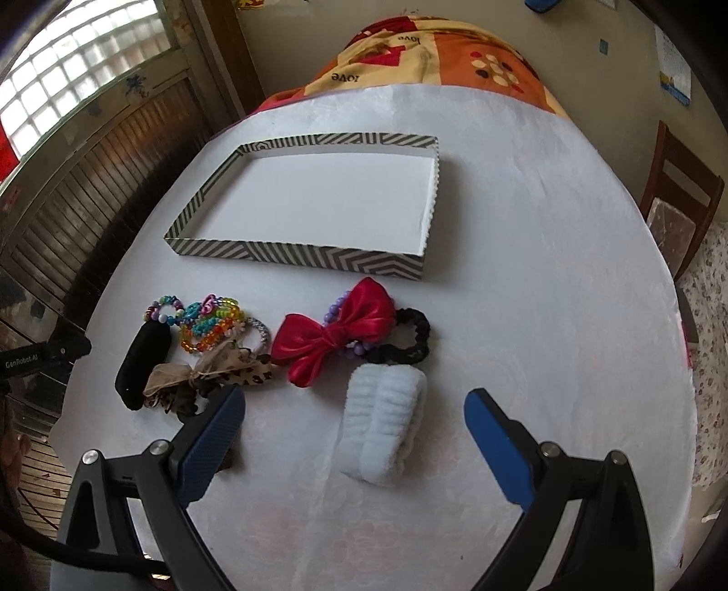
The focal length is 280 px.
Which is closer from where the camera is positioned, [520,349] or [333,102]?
[520,349]

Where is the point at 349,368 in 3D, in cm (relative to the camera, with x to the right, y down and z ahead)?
(-0.2, 4.6, 22.2)

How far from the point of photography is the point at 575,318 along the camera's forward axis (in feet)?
0.676

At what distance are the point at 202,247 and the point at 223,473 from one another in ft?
0.820

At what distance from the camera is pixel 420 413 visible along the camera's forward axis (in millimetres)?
179

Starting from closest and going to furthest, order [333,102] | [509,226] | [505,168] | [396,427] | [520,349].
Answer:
1. [396,427]
2. [520,349]
3. [509,226]
4. [505,168]
5. [333,102]

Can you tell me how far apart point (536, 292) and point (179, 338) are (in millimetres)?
371

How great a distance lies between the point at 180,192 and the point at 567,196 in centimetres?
65.0

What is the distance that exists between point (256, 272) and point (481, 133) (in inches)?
15.18

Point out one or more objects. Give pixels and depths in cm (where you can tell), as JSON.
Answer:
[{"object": "wooden chair", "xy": [678, 205]}, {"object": "red bow", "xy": [339, 334], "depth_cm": 20.3}, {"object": "patterned orange cloth", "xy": [432, 50]}, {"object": "black fuzzy band", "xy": [141, 364]}, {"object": "white fluffy band", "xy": [387, 423]}, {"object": "tan leopard bow", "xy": [214, 373], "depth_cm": 20.4}]

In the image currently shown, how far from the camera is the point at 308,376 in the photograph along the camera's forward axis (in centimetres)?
18.7

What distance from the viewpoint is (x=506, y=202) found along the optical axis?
28.8 centimetres

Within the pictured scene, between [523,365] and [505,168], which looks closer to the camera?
[523,365]

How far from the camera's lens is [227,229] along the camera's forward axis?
1.101ft

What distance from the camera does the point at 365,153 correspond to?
0.371m

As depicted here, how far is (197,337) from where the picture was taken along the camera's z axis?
25.1cm

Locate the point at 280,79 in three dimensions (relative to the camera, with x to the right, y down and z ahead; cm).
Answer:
(-22.2, -72.9, 63.1)

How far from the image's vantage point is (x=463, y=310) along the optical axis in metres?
0.230
